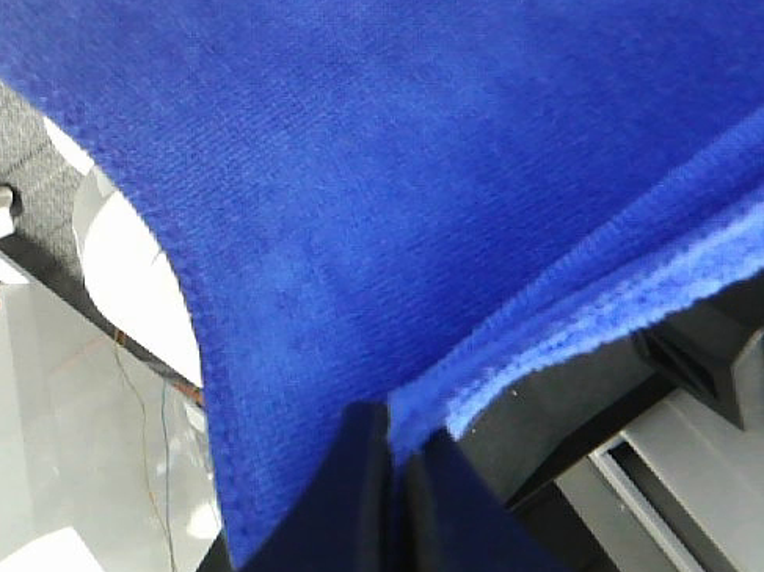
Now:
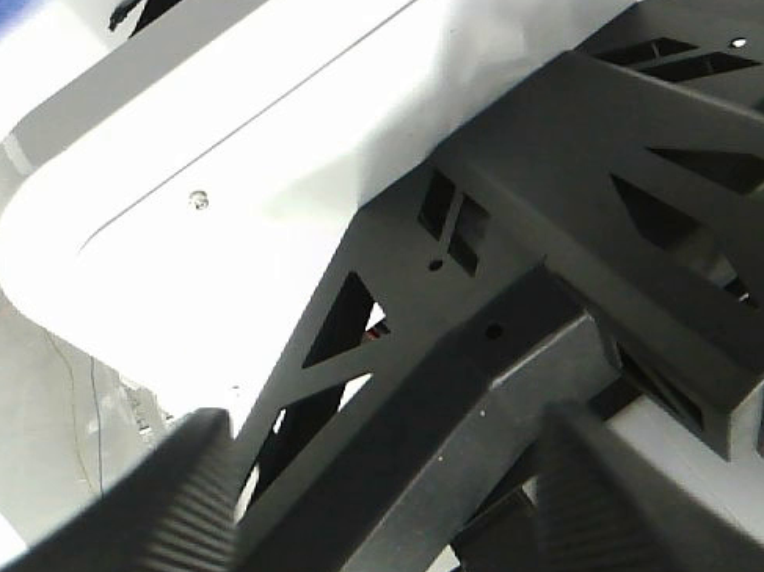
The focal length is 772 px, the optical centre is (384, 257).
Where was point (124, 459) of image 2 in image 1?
[189, 496]
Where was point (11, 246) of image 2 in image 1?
[99, 252]
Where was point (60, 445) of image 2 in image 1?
[130, 477]
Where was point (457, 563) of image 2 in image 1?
hidden
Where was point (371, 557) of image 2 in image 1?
hidden
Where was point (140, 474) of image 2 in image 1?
on the gripper
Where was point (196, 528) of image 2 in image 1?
on the gripper
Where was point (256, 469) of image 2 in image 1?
hidden
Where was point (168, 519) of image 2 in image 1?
on the gripper
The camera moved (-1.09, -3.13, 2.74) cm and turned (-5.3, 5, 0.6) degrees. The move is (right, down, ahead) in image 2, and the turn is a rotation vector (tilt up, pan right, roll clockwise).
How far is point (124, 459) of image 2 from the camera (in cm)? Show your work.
In image 1: (189, 496)
Lens distortion: small
Without the rotation = (189, 496) rotated by (5.3, -5, -0.6) degrees = (123, 427)
Disparity in y = 427 - 459 = -32 px
Pixels from centre = 427 - 257 = 170 px
Depth = (focal length * move down - pixels from centre * move ahead) / disparity = (772 * (-3.13) - 170 * 2.74) / (-32) = (-2416.36 - 465.8) / (-32) = -2882.16 / (-32) = 90.1 cm
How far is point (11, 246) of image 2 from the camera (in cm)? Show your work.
In image 1: (99, 252)
Lens distortion: small
Without the rotation = (99, 252) rotated by (5.3, -5, -0.6) degrees = (18, 182)
Disparity in y = 182 - 246 = -64 px
Pixels from centre = 182 - 257 = -75 px
Depth = (focal length * move down - pixels from centre * move ahead) / disparity = (772 * (-3.13) - (-75) * 2.74) / (-64) = (-2416.36 - (-205.5)) / (-64) = -2210.86 / (-64) = 34.5 cm
